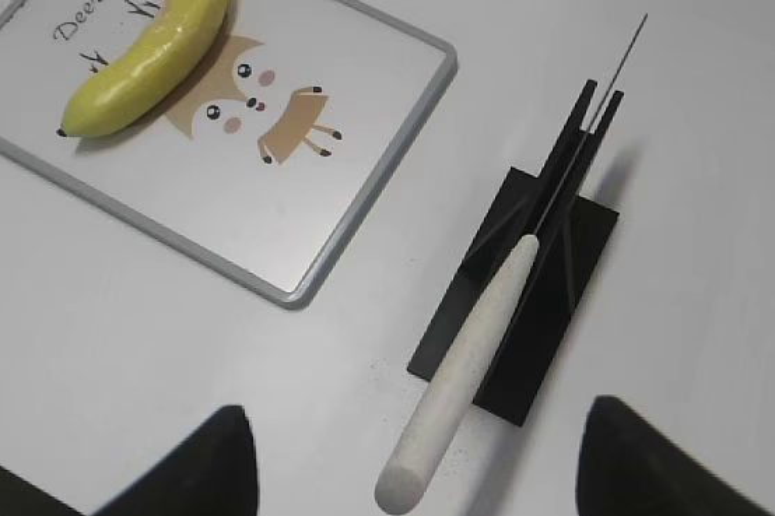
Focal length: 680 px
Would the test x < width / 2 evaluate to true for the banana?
Yes
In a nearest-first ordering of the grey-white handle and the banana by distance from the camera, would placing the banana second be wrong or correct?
Correct
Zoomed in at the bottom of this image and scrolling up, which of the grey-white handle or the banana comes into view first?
The grey-white handle
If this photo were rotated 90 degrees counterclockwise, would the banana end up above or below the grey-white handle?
Below
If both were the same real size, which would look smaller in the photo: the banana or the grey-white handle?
The banana
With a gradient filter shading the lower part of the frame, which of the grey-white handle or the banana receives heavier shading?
The grey-white handle
